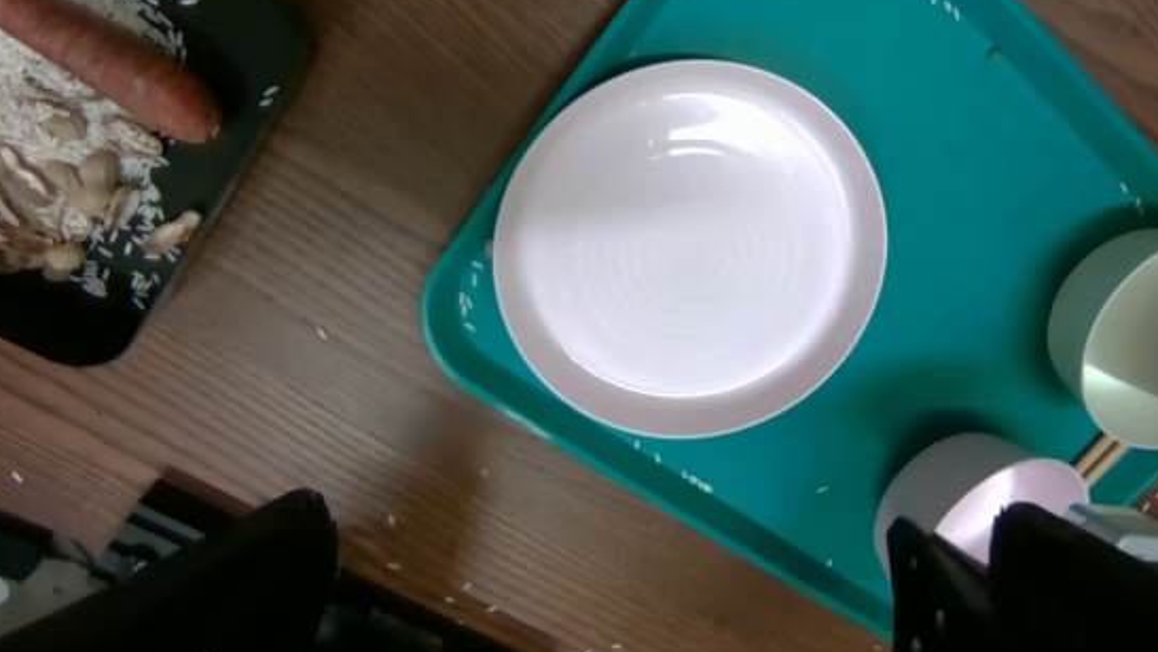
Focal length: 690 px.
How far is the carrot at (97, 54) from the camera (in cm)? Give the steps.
Physical size ≈ 2.4 cm
Edge pixels: (81, 80), (116, 27)
Size in the image = √((116 − 81)² + (80 − 27)²) = 64 px
Depth = focal length × physical size / size in the image = 690 × 2.4 / 64 = 25.9 cm
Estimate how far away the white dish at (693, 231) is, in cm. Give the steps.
Physical size ≈ 19.1 cm
Edge pixels: (494, 249), (885, 249)
Size in the image = 885 − 494 = 391 px
Depth = focal length × physical size / size in the image = 690 × 19.1 / 391 = 33.7 cm
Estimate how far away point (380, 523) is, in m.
0.377
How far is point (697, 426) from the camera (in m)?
0.363
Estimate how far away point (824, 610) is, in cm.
43.7
